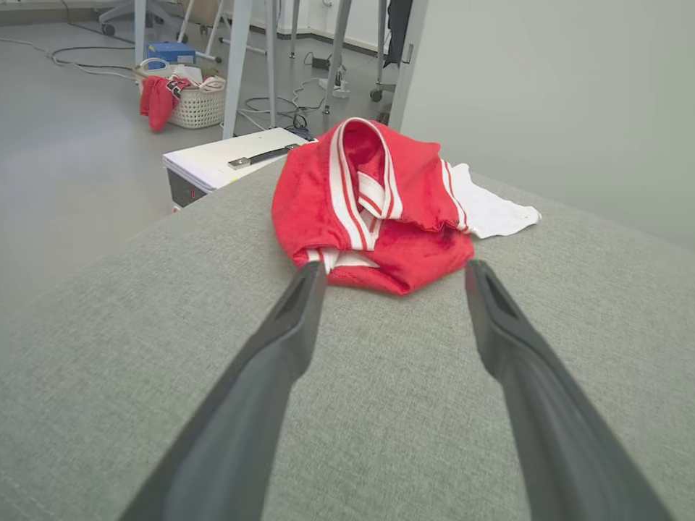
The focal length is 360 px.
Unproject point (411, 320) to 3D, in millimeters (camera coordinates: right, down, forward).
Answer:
(44, 41, 240)

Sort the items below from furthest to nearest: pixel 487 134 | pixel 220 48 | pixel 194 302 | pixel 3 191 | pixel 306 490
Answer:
pixel 220 48
pixel 3 191
pixel 487 134
pixel 194 302
pixel 306 490

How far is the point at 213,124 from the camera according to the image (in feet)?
4.294

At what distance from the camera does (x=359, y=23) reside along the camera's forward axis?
263.5cm

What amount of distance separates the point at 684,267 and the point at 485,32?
18.68 inches

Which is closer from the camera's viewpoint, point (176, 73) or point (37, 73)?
point (176, 73)

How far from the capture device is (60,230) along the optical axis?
2.778 feet

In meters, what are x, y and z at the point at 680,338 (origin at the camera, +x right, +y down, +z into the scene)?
(0.258, 0.061, 0.247)

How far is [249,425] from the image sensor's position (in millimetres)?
67

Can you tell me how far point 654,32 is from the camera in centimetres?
44.6

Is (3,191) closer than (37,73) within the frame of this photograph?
Yes

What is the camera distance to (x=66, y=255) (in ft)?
2.594

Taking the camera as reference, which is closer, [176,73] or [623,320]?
[623,320]

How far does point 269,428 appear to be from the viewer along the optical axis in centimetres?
7.2

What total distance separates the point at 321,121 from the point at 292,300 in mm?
1591

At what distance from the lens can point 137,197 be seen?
969 mm

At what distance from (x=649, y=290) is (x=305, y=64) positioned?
240.7 centimetres

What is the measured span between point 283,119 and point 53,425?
1460mm

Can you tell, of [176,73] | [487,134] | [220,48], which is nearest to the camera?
[487,134]

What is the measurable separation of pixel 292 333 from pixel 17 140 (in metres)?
1.505

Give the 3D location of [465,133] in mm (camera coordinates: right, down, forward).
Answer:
(231, -251, 667)

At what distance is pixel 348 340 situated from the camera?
227mm

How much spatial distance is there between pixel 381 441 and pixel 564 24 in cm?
64.3
